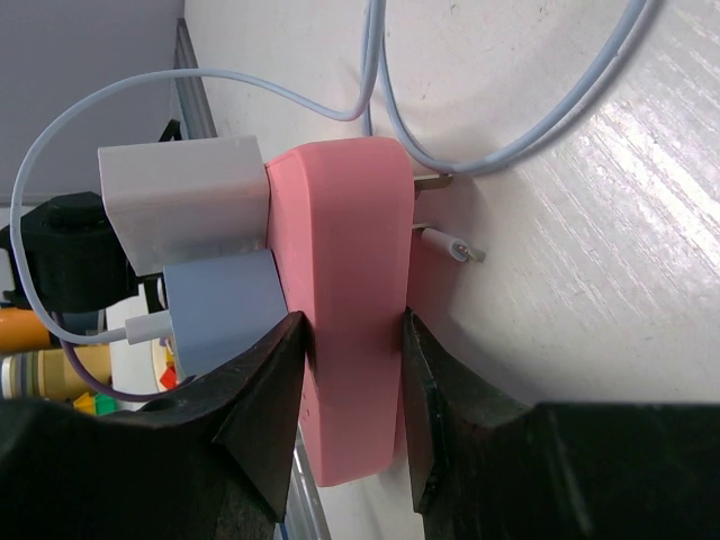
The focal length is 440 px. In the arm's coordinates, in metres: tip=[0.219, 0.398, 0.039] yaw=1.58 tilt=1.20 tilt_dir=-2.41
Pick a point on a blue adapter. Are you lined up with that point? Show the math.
Blue adapter: at (219, 309)
Where the gripper would land if lowered vertically: (418, 314)
Gap right in the image ≈ -0.044 m
Gap up in the image ≈ -0.001 m
Image right, in the arm's axes = (cos(yaw), sin(yaw)) = (cos(1.58), sin(1.58)) = (-0.009, 1.000)
Image up, in the arm's axes = (-sin(yaw), cos(yaw)) = (-1.000, -0.009)
Move = gap right · image right + gap up · image up = -0.044 · (-0.009, 1.000) + (-0.001) · (-1.000, -0.009) = (0.001, -0.044) m
Goal = tip + move = (0.219, 0.398) + (0.001, -0.044) = (0.220, 0.354) m
Length of the move = √(0.001² + (-0.044)²) = 0.044 m
Lined up (within 0.02 m)? 0.044 ≥ 0.02, so no
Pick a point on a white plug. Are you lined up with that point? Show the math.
White plug: at (186, 203)
Where the gripper would land if lowered vertically: (418, 314)
Gap right in the image ≈ -0.038 m
Gap up in the image ≈ 0.039 m
Image right, in the arm's axes = (cos(yaw), sin(yaw)) = (cos(1.58), sin(1.58)) = (-0.009, 1.000)
Image up, in the arm's axes = (-sin(yaw), cos(yaw)) = (-1.000, -0.009)
Move = gap right · image right + gap up · image up = -0.038 · (-0.009, 1.000) + 0.039 · (-1.000, -0.009) = (-0.039, -0.038) m
Goal = tip + move = (0.219, 0.398) + (-0.039, -0.038) = (0.180, 0.360) m
Length of the move = √((-0.039)² + (-0.038)²) = 0.054 m
Lined up (within 0.02 m)? 0.054 ≥ 0.02, so no
